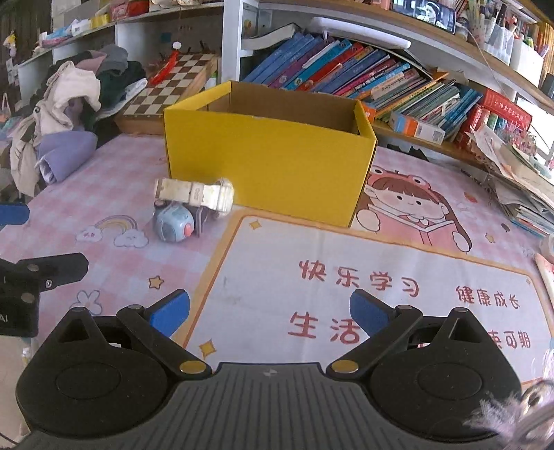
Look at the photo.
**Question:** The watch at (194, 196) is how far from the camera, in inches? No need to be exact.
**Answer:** about 10 in

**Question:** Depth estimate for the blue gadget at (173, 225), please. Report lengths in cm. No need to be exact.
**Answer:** about 24 cm

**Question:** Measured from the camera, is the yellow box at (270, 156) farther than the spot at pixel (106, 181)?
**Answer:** no

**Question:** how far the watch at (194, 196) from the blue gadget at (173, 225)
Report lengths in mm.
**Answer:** about 36 mm

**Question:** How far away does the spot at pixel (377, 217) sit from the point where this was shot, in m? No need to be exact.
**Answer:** about 0.33 m

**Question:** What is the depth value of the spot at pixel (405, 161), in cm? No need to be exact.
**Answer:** about 50 cm

